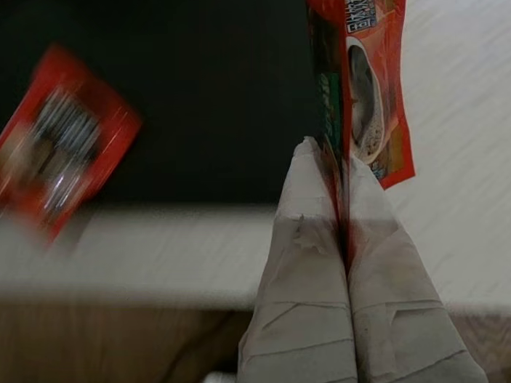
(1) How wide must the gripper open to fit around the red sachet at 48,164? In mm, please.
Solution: 61
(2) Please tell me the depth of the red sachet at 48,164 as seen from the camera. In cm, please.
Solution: 24.2
